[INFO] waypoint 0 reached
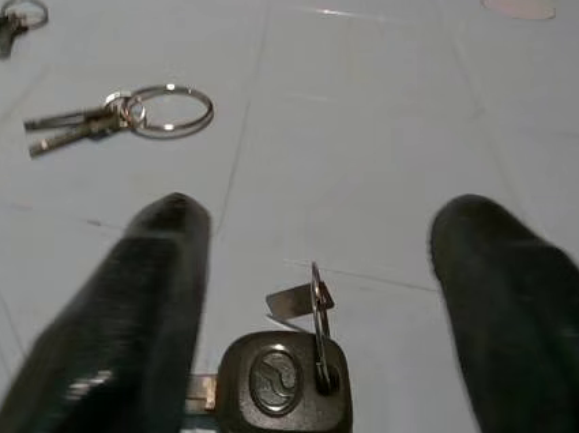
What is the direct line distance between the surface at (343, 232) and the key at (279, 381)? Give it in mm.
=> 71
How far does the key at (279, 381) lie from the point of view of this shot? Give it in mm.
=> 144
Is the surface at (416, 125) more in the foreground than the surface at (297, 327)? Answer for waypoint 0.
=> No.
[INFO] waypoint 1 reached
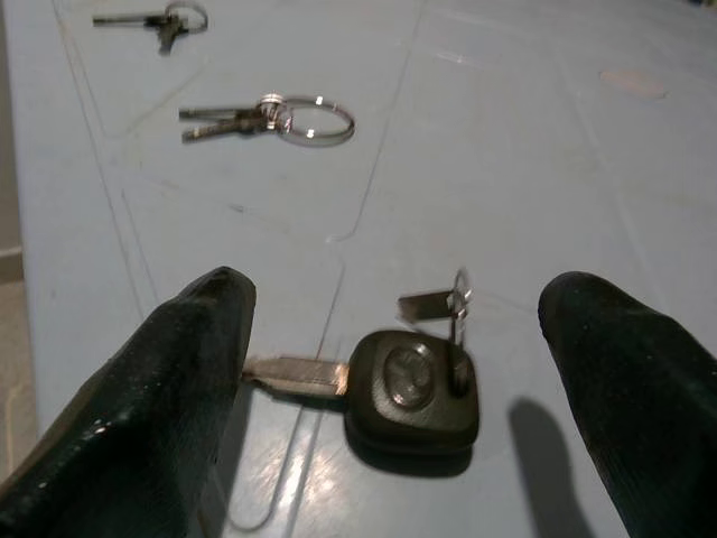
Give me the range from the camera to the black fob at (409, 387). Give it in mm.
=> 117
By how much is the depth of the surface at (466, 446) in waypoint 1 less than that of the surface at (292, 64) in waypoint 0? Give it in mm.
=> 186
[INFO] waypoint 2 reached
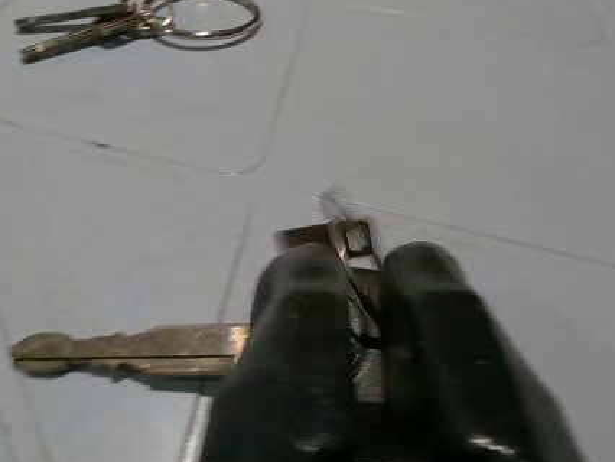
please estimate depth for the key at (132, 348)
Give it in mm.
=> 112
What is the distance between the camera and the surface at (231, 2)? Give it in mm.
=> 223
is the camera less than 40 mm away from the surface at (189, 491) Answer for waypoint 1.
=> No.
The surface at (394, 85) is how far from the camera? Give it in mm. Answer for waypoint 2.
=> 187
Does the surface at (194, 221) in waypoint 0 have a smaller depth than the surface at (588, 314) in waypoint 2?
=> Yes.
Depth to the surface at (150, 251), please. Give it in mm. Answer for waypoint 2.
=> 131
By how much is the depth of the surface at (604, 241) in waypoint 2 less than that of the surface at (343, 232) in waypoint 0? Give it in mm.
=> 58
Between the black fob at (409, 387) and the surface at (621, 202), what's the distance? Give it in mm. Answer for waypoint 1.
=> 163
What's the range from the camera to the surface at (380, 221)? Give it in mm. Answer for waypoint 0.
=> 206
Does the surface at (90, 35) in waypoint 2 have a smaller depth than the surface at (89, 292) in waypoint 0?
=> No.
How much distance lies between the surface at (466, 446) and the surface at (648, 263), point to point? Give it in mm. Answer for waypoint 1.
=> 126
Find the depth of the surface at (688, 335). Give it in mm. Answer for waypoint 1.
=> 73
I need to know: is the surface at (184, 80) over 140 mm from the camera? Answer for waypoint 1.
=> Yes.
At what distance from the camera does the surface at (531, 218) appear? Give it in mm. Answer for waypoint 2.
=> 146
